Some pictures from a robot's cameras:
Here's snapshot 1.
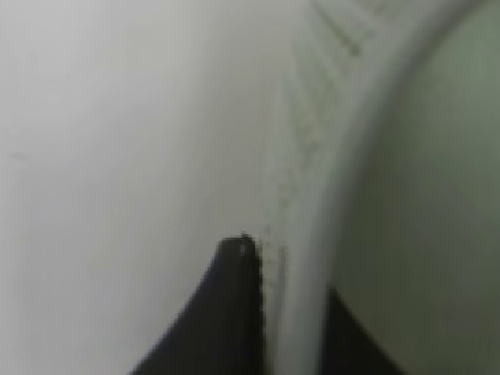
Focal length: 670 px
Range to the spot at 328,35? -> ~7 inches
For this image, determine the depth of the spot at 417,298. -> ~7 inches
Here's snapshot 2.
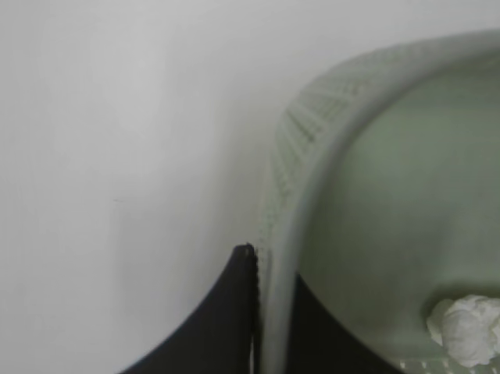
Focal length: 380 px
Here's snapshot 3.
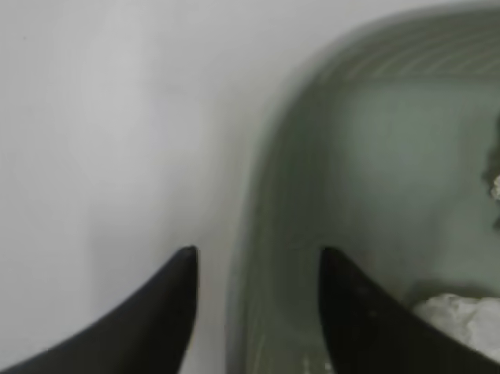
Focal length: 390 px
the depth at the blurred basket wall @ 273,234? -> ~7 inches
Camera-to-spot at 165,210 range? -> ~6 inches
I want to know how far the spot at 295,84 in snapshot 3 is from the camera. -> ~6 inches
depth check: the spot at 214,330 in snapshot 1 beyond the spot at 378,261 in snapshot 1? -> nope
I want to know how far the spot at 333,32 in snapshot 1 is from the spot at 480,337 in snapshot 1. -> ~4 inches
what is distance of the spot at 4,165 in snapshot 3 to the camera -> ~6 inches
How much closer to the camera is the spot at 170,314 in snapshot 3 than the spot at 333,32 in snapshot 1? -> 3 inches
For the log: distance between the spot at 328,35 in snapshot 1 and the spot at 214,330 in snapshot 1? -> ~4 inches
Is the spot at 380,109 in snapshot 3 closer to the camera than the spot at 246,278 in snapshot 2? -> nope
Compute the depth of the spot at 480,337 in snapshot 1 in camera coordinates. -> ~7 inches
